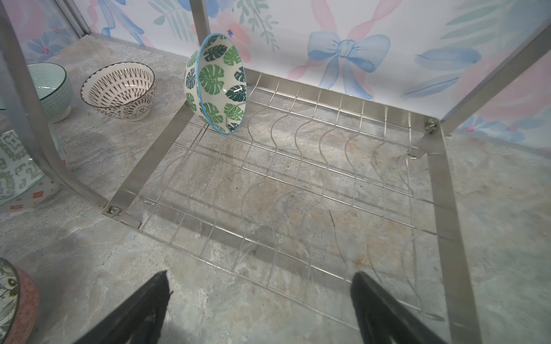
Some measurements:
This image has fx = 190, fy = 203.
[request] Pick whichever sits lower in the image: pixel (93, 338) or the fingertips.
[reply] Pixel (93, 338).
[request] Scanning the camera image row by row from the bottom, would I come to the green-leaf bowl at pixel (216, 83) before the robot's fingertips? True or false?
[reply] False.
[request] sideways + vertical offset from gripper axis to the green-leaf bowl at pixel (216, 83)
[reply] Left 6.8 centimetres and up 6.6 centimetres.
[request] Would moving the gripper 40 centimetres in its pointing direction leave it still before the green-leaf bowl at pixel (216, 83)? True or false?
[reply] False.
